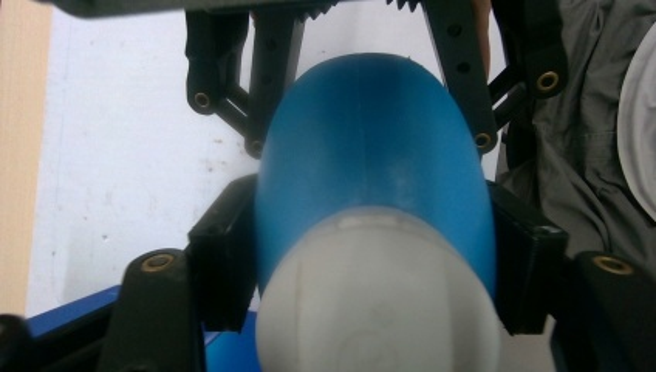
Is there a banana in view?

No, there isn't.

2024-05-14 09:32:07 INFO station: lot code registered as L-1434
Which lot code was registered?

The registered lot code was L-1434.

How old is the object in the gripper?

Can't tell from the photo.

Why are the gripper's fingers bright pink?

They aren't pink; they're black.

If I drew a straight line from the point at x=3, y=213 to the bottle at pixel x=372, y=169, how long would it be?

51.8 centimetres

